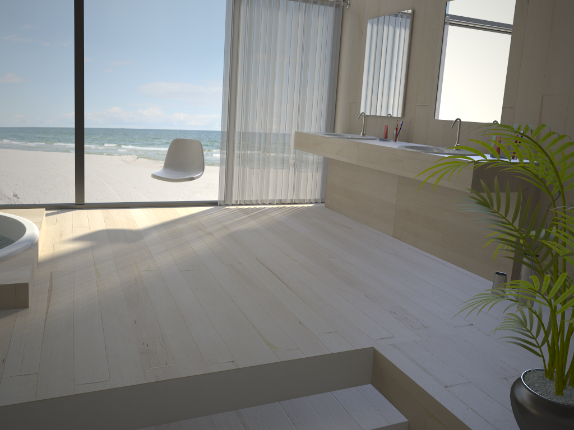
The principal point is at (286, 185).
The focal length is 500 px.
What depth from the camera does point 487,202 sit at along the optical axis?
1.66 metres

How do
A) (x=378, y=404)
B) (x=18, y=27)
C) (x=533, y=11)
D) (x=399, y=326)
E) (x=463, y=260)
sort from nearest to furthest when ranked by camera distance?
(x=378, y=404) → (x=399, y=326) → (x=533, y=11) → (x=463, y=260) → (x=18, y=27)

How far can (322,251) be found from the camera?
356 centimetres

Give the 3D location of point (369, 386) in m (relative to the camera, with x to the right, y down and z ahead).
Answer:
(0.36, 0.88, 2.16)

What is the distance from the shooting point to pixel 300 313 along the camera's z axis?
2.46m

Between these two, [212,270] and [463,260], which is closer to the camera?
[212,270]

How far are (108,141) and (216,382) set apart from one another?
43.6ft

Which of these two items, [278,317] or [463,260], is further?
[463,260]

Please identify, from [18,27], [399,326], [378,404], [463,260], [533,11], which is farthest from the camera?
[18,27]

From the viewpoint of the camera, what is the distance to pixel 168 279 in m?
2.81

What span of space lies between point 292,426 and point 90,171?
1348 centimetres

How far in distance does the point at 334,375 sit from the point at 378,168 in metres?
1.79

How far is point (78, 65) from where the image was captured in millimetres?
4215

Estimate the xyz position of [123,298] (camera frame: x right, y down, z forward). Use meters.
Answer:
(-0.83, 0.57, 2.51)

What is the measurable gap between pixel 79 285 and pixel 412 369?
1752mm

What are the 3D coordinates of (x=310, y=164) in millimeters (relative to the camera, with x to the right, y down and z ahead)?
(246, -216, 5123)

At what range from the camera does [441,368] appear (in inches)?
79.1

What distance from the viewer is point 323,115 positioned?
201 inches

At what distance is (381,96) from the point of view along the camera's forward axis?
4.41 metres

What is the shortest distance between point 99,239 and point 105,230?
9.9 inches

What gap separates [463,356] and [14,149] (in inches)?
537

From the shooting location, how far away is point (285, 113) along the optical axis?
4890mm

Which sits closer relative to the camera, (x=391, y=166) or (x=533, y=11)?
(x=533, y=11)
